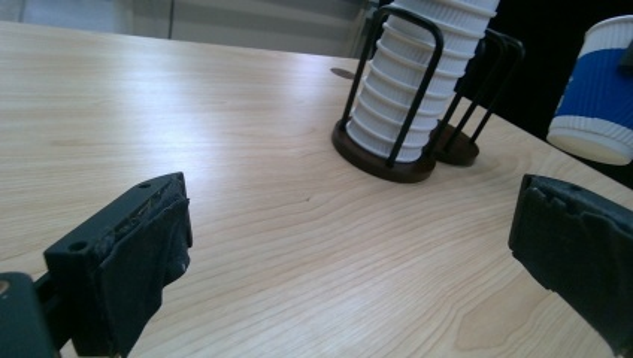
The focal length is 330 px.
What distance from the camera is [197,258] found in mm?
170

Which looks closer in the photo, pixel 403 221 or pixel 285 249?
pixel 285 249

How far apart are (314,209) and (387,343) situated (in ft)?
0.325

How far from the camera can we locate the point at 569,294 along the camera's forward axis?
0.239ft

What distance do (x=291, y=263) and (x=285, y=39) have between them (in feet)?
5.632

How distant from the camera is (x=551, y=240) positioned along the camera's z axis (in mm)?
75

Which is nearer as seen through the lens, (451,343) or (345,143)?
(451,343)

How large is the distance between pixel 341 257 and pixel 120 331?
0.490ft

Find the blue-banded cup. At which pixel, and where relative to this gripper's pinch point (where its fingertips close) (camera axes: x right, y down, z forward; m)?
(602, 90), offset (0.198, -0.067, 0.122)

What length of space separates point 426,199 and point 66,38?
0.410 metres

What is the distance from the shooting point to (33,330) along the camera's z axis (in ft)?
0.143

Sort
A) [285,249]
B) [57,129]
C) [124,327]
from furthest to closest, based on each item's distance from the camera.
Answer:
[57,129] > [285,249] > [124,327]

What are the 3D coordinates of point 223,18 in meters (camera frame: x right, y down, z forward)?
(-0.425, -0.733, 1.471)

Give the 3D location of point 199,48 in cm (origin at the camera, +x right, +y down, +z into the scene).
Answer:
(-15.9, -17.8, 43.9)

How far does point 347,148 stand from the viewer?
0.971 feet

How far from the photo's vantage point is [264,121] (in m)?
0.317

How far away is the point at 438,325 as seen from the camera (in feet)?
0.578

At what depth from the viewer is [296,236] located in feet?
0.666
